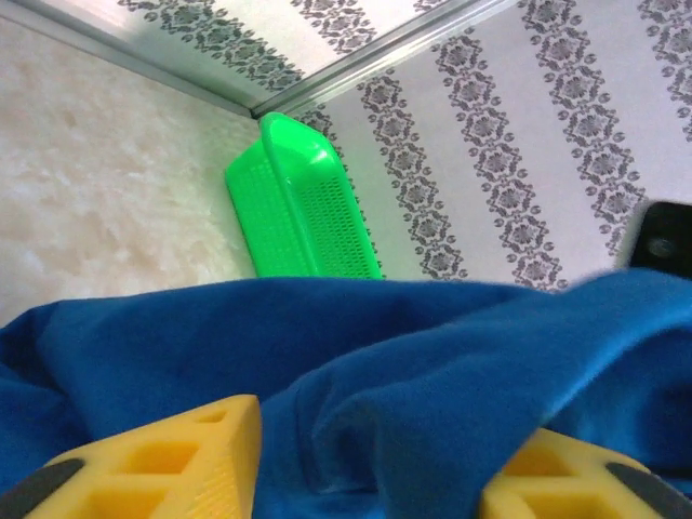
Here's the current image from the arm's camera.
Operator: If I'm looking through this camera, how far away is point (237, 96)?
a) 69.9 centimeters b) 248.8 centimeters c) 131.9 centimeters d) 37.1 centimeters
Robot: a
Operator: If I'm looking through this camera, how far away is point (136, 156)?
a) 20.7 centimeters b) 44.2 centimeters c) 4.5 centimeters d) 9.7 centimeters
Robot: b
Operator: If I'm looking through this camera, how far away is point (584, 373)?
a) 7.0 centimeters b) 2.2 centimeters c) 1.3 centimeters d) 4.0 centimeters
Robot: a
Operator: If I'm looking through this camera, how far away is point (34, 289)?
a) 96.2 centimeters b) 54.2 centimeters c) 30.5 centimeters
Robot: c
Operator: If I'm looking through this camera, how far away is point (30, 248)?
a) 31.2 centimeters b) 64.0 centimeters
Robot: a
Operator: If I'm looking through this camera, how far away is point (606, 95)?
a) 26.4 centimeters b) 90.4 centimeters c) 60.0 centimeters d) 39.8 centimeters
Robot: c
